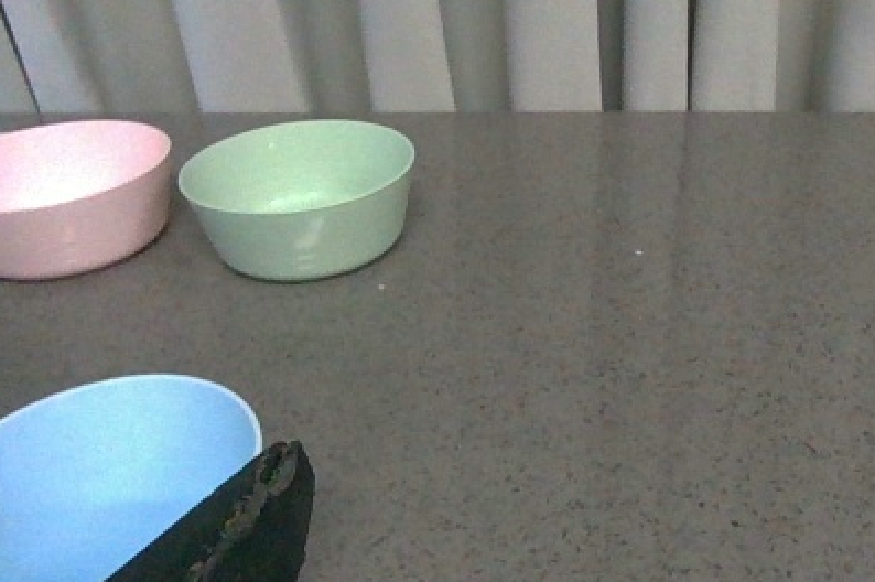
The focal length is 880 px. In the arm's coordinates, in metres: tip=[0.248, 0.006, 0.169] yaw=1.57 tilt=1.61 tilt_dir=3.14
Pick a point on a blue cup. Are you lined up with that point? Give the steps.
Blue cup: at (62, 492)
Where the gripper would land if lowered vertically: below the image
Gap right in the image ≈ -0.152 m
Gap up in the image ≈ 0.105 m
Image right, in the arm's axes = (cos(yaw), sin(yaw)) = (cos(1.57), sin(1.57)) = (0.001, 1.000)
Image up, in the arm's axes = (-sin(yaw), cos(yaw)) = (-1.000, 0.001)
Move = gap right × image right + gap up × image up = -0.152 × (0.001, 1.000) + 0.105 × (-1.000, 0.001) = (-0.105, -0.152) m
New position = tip + move = (0.248, 0.006) + (-0.105, -0.152) = (0.143, -0.146) m
Length of the move = √((-0.105)² + (-0.152)²) = 0.185 m
Lined up (within 0.02 m)? 0.185 ≥ 0.02, so no
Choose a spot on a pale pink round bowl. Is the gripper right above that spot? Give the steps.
Pale pink round bowl: at (23, 212)
Where the gripper would land if lowered vertically: below the image
Gap right in the image ≈ -0.268 m
Gap up in the image ≈ 0.293 m
Image right, in the arm's axes = (cos(yaw), sin(yaw)) = (cos(1.57), sin(1.57)) = (0.001, 1.000)
Image up, in the arm's axes = (-sin(yaw), cos(yaw)) = (-1.000, 0.001)
Move = gap right × image right + gap up × image up = -0.268 × (0.001, 1.000) + 0.293 × (-1.000, 0.001) = (-0.293, -0.268) m
New position = tip + move = (0.248, 0.006) + (-0.293, -0.268) = (-0.045, -0.262) m
Length of the move = √((-0.293)² + (-0.268)²) = 0.397 m
Lined up (within 0.02 m)? 0.397 ≥ 0.02, so no
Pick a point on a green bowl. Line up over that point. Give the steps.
Green bowl: at (267, 223)
Where the gripper would land if lowered vertically: below the image
Gap right in the image ≈ -0.152 m
Gap up in the image ≈ 0.289 m
Image right, in the arm's axes = (cos(yaw), sin(yaw)) = (cos(1.57), sin(1.57)) = (0.001, 1.000)
Image up, in the arm's axes = (-sin(yaw), cos(yaw)) = (-1.000, 0.001)
Move = gap right × image right + gap up × image up = -0.152 × (0.001, 1.000) + 0.289 × (-1.000, 0.001) = (-0.289, -0.152) m
New position = tip + move = (0.248, 0.006) + (-0.289, -0.152) = (-0.041, -0.146) m
Length of the move = √((-0.289)² + (-0.152)²) = 0.327 m
Lined up before moving (within 0.02 m)? 0.327 ≥ 0.02, so no
